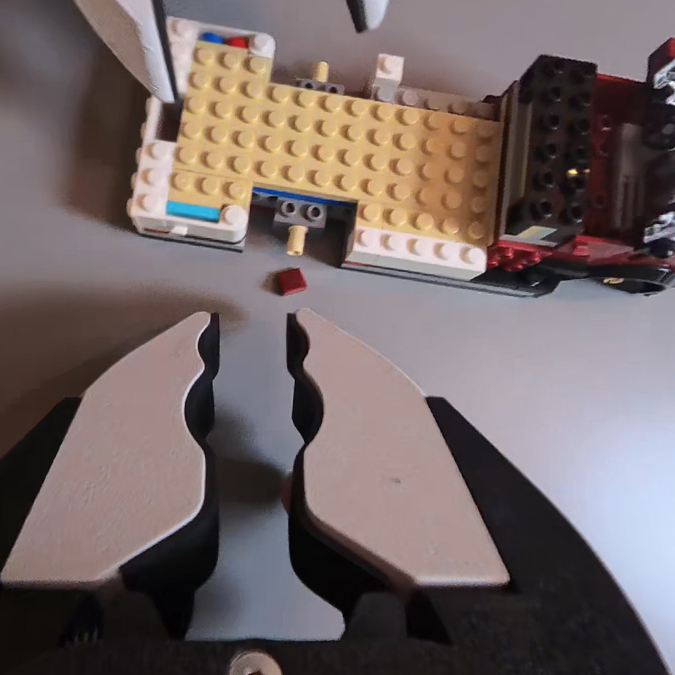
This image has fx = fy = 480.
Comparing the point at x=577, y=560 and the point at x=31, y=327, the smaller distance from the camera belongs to the point at x=577, y=560.
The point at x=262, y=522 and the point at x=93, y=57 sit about 16.6 centimeters from each other.
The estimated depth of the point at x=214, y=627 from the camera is 13.9 centimeters.
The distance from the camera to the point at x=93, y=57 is 15.3 centimeters.
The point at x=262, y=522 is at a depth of 14.7 centimeters.
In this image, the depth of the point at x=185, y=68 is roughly 14.0 centimeters.
